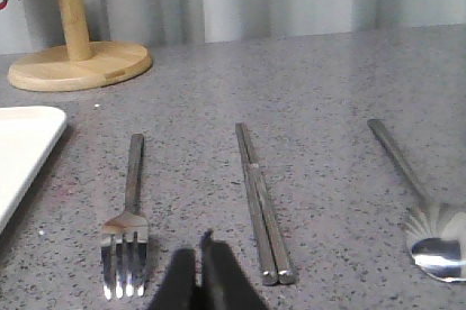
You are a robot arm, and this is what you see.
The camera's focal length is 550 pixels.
Question: Euclidean distance, fingertips → the chopsticks at [263, 209] in m? Reply in plain English.
Answer: It measures 0.201 m.

Question: gripper has to go right for the spoon at [427, 204]?
Answer: yes

Question: Distance from the end of the fingers to the fork at [130, 221], please. [m] Reply in plain English.
Answer: 0.177 m.

Question: How far should the end effector advance along its axis to be level with the spoon at [427, 204] in m? Reply in plain English.
Answer: Roughly 0.178 m.

